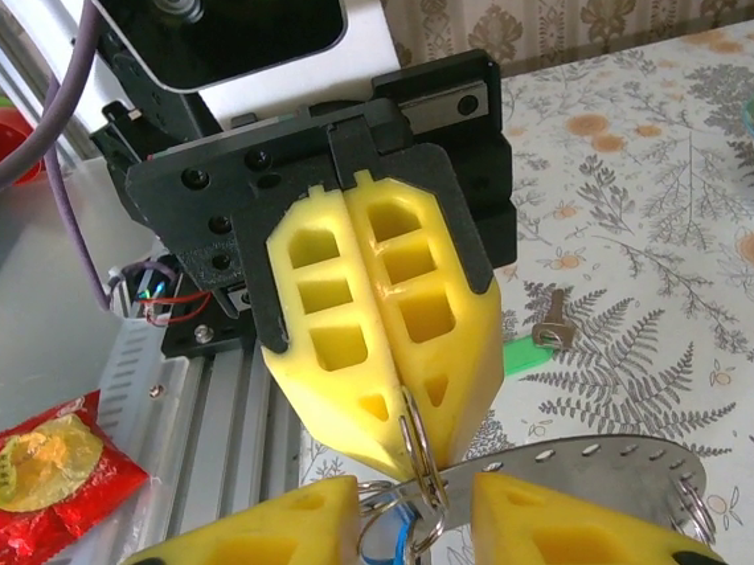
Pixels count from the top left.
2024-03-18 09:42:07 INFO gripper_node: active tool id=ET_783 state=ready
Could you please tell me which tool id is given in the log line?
ET_783
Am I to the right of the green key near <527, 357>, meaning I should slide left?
no
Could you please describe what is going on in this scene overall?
A robot gripper is seen near another pair of similar fingers at the bottom edge of the view, with some linked rings and a long perforated strip between them. They are above a table with a printed plant pattern, where a key lies to the right. A shiny packet and a metal rail are on the left.
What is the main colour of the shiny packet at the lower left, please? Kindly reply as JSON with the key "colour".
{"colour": "red"}
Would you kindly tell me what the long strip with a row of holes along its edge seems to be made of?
It seems to be made of metal.
